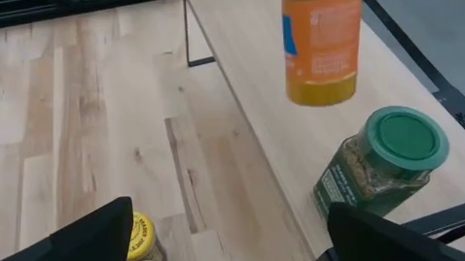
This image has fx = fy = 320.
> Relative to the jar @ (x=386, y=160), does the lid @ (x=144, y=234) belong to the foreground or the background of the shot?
the background
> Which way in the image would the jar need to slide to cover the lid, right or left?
left
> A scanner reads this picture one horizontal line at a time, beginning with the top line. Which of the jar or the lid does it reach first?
the jar
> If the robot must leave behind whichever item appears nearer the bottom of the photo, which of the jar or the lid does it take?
the jar
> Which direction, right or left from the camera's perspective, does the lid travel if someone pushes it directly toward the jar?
right
